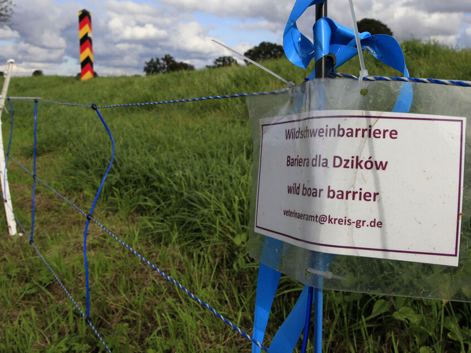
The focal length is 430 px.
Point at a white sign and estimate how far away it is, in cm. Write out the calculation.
Pixel: (363, 184)
Edge pixels: (260, 173), (462, 193)
Size in the image = √((462 - 260)² + (193 - 173)²) = 203 px
True size ≈ 20.2 cm
Distance = focal length · true size / size in the image = 430 · 20.2 / 203 = 42.8 cm
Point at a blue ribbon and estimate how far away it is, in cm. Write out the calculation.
Pixel: (334, 34)
Edge pixels: (289, 15), (406, 67)
Size in the image = √((406 - 289)² + (67 - 15)²) = 128 px
True size ≈ 14.4 cm
Distance = focal length · true size / size in the image = 430 · 14.4 / 128 = 48.4 cm
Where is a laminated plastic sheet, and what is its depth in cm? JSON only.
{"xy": [382, 266], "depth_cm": 42.7}
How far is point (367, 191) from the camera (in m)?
0.424
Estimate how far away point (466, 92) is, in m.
0.413
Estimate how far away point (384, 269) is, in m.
0.425
